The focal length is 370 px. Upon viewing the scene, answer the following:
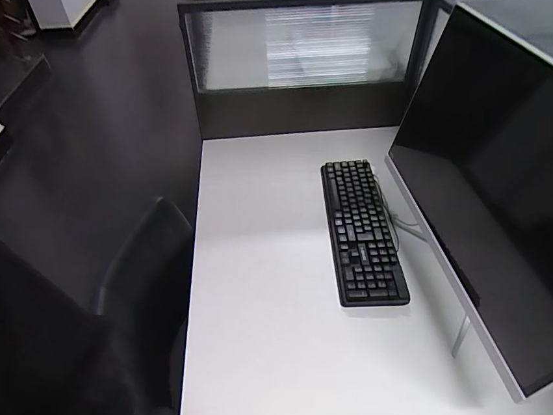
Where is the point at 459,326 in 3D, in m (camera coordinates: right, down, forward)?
(0.320, 0.208, 0.647)

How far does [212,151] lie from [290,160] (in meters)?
0.272

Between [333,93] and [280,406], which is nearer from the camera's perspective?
[280,406]

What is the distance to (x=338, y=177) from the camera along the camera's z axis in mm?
940

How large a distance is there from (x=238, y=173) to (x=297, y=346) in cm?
57.7

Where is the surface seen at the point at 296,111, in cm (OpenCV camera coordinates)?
(5.7, -27.3, 107.8)

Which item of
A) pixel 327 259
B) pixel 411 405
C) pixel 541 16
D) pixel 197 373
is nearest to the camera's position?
pixel 411 405

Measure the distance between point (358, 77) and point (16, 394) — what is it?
3.342 ft

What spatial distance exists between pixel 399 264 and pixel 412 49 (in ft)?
1.822

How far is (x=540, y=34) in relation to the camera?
3.227 ft

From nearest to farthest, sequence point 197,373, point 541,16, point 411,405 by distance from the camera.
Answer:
point 411,405
point 197,373
point 541,16

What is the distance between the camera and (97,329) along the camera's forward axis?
32.1 centimetres

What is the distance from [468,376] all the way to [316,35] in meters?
0.799

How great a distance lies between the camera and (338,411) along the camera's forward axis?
595mm

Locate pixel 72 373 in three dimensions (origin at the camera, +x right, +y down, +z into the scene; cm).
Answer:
(-15.9, 12.9, 28.0)

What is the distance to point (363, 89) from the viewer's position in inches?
42.09

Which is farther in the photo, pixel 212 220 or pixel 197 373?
pixel 212 220

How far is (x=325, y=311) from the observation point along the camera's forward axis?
0.693 meters

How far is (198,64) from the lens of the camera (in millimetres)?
1021

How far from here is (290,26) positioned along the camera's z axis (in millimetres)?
905

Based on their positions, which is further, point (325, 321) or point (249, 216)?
point (249, 216)

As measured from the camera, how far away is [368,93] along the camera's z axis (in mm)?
1073

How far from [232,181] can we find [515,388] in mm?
841
